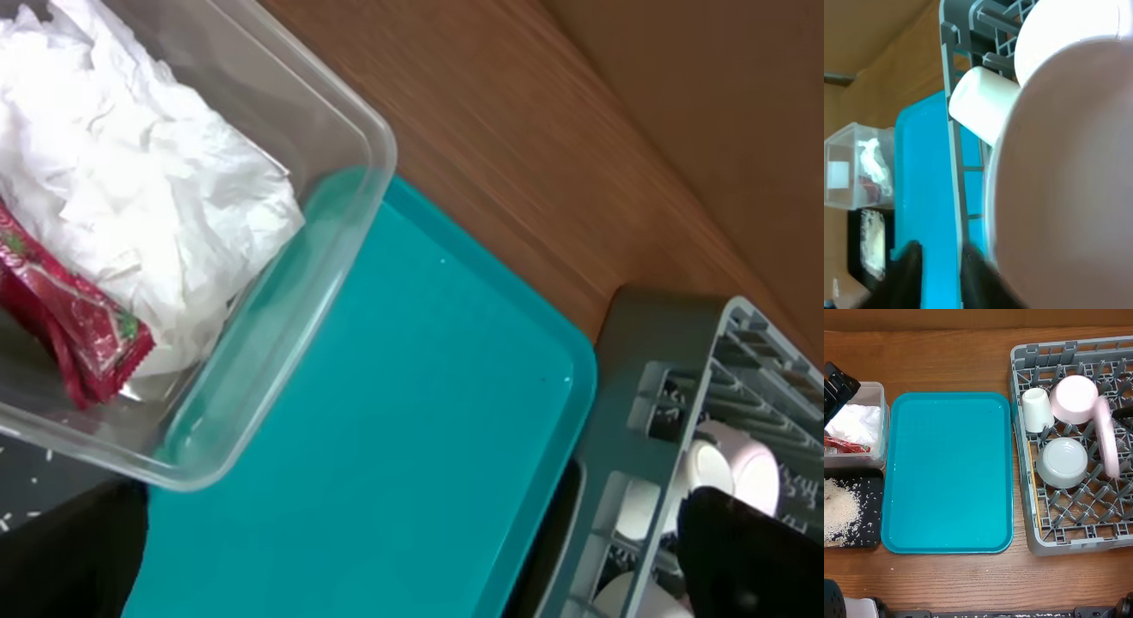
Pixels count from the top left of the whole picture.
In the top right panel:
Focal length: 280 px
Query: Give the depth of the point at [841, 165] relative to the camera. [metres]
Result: 0.799 metres.
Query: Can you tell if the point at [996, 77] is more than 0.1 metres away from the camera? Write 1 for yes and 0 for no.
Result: 1
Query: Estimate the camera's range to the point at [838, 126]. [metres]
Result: 1.035 metres.
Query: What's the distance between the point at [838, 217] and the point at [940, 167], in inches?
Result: 28.6 inches.
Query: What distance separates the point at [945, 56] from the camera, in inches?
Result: 12.7 inches.
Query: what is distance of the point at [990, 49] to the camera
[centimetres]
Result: 34.8 centimetres.
